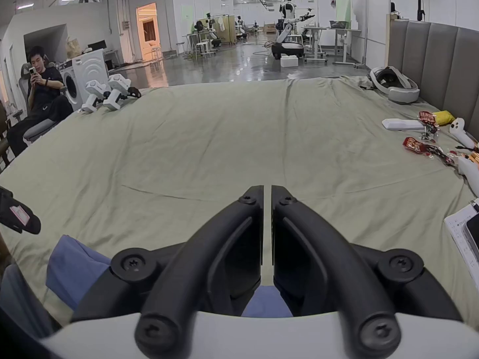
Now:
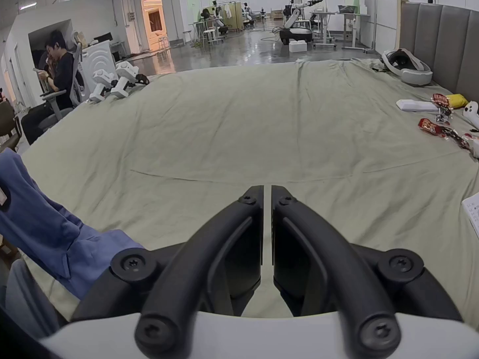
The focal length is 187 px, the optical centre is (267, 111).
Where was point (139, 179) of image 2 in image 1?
[130, 194]
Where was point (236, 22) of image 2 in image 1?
[229, 35]
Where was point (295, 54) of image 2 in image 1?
[286, 69]
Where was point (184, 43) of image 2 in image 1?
[177, 55]
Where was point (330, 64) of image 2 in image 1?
[318, 82]
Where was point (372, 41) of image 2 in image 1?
[362, 56]
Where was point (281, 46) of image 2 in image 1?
[272, 60]
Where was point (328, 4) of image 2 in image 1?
[320, 19]
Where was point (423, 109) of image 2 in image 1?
[408, 127]
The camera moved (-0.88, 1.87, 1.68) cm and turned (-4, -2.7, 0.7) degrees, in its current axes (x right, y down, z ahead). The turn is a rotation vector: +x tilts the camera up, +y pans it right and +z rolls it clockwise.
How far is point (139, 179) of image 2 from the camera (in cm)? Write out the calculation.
Same point in image 1: (130, 194)
Lens distortion: too large to triangulate
Estimated depth ≈ 31.6 cm
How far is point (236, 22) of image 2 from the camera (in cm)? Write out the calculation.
Same point in image 1: (229, 35)
Lens distortion: too large to triangulate
Estimated depth ≈ 636.5 cm
